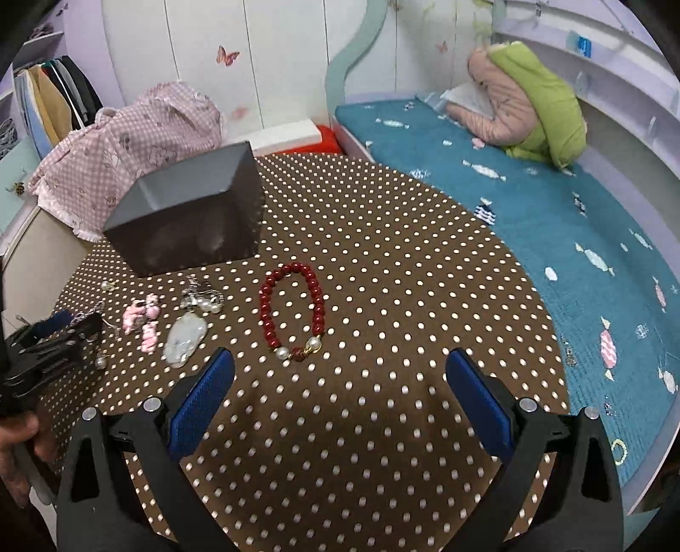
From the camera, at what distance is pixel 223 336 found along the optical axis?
0.169m

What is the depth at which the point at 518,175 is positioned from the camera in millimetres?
776

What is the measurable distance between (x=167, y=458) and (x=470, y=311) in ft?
0.594

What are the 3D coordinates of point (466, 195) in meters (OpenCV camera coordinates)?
(0.381, -0.246, 0.700)

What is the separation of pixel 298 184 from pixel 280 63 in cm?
125.9

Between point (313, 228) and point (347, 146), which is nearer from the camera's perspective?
point (313, 228)

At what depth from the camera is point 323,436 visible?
0.125m

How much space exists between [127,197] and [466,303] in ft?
1.069

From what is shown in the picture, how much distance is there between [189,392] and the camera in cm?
7.1

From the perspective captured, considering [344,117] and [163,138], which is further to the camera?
[344,117]

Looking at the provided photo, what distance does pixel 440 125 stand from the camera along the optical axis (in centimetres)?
105.8

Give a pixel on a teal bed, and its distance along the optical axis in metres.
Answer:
(531, 229), 0.597 metres

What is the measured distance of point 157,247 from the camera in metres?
0.186

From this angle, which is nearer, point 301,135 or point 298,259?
point 298,259

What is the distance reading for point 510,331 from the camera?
0.150m

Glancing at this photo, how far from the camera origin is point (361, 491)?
104 mm

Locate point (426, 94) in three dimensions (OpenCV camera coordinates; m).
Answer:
(0.527, -1.116, 1.257)

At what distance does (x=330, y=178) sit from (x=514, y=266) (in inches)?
8.21

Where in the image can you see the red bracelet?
(293, 312)
